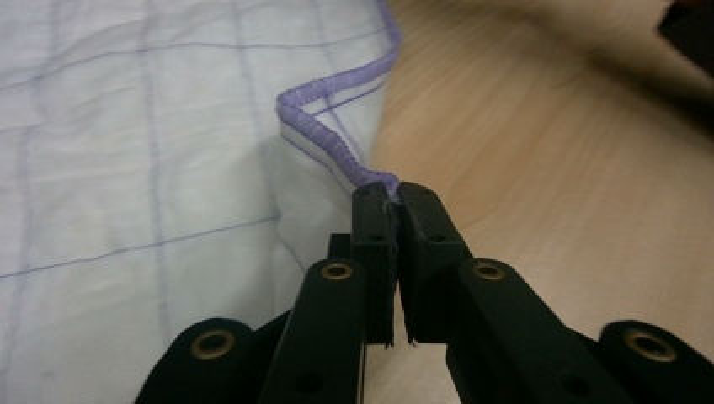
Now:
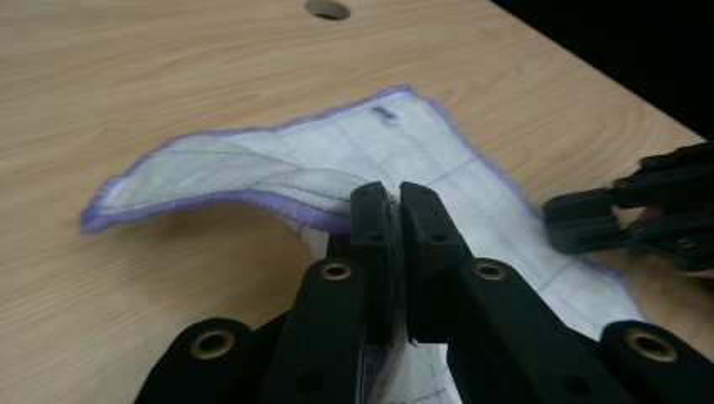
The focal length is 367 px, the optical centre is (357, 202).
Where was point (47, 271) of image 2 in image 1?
out of view
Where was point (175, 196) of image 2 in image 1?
out of view
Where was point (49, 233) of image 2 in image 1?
out of view
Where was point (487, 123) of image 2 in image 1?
out of view
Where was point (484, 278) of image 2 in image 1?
on the gripper
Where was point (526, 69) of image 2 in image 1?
out of view
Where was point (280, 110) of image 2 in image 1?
out of view
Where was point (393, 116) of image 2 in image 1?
out of view
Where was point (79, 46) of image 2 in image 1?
out of view
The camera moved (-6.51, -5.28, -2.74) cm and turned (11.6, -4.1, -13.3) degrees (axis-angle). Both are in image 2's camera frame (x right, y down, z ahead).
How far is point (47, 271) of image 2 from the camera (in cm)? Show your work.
In image 1: out of view, so can't triangulate
Depth ≈ 17.2 cm
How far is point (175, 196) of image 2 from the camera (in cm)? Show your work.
In image 1: out of view, so can't triangulate
Depth ≈ 14.7 cm
